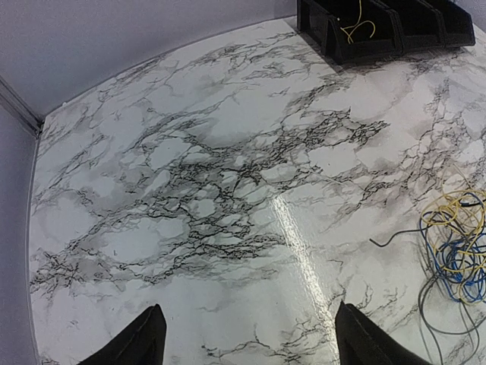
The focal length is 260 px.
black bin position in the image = [395, 34]
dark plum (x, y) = Can't see any dark plum
